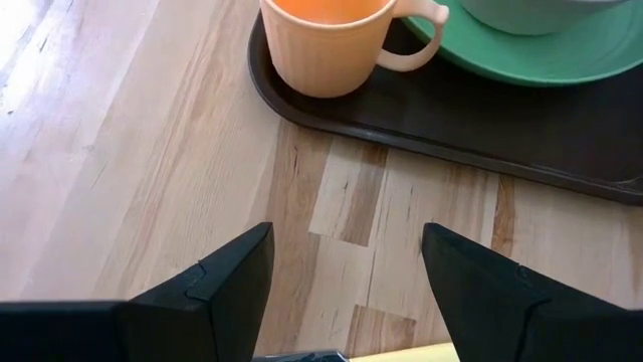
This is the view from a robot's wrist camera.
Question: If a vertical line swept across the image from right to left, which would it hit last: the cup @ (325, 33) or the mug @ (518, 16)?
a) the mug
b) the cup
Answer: b

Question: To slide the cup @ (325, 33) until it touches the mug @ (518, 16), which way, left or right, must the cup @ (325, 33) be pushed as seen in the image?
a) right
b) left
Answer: a

